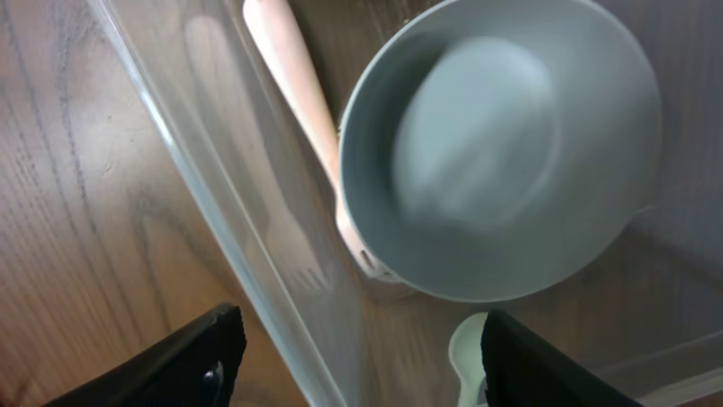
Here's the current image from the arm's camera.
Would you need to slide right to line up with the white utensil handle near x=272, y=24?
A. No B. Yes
A
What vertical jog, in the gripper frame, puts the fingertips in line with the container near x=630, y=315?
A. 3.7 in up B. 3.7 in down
B
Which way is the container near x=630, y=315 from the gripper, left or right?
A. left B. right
B
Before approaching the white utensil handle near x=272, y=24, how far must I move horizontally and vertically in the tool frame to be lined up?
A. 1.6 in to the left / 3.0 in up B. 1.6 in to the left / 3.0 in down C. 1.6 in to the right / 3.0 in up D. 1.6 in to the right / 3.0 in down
A
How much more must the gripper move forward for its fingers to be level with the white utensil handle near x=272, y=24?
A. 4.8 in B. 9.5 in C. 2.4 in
A
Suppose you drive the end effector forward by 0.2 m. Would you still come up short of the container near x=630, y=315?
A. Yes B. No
B
